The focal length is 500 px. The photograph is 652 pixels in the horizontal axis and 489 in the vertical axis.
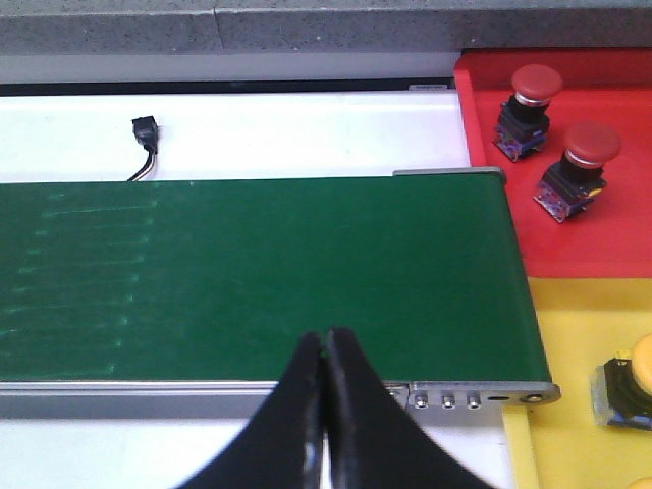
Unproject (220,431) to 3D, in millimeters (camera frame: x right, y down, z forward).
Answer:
(-67, 131, 332)

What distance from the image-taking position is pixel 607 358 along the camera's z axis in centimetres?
34.4

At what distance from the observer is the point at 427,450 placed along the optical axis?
0.068m

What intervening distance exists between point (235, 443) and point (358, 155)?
409mm

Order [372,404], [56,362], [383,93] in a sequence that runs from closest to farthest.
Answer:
[372,404] < [56,362] < [383,93]

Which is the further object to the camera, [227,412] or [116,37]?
[116,37]

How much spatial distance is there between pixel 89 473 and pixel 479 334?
25.7 cm

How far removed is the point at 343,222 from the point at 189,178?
18.7cm

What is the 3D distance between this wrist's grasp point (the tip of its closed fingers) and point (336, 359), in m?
0.021

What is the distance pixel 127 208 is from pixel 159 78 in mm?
226

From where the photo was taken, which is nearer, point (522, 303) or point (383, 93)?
point (522, 303)

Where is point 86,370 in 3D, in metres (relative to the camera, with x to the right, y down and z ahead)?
(-0.135, 0.079, 0.289)

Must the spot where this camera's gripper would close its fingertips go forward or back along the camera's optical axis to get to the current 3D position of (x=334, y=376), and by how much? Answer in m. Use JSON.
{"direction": "back", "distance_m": 0.026}

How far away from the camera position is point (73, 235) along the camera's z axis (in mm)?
343

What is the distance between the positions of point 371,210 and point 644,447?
0.223 metres

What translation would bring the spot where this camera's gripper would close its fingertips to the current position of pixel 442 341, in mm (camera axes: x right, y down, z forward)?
(66, 31, 171)

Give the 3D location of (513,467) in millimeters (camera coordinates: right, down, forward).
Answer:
(109, 133, 287)

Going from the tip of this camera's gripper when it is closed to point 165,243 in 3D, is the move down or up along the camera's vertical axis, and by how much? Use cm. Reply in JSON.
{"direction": "up", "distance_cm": 2.4}

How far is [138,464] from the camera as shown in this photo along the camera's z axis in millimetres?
322

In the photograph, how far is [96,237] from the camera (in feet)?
1.120

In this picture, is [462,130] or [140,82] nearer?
[462,130]

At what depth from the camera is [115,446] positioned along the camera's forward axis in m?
0.329

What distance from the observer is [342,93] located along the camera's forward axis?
51.6 cm

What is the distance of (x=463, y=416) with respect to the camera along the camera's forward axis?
12.73 inches

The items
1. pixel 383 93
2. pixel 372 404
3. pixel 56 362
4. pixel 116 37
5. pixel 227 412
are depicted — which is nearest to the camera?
pixel 372 404

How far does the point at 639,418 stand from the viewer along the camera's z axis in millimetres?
293

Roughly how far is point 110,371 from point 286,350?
0.330 feet
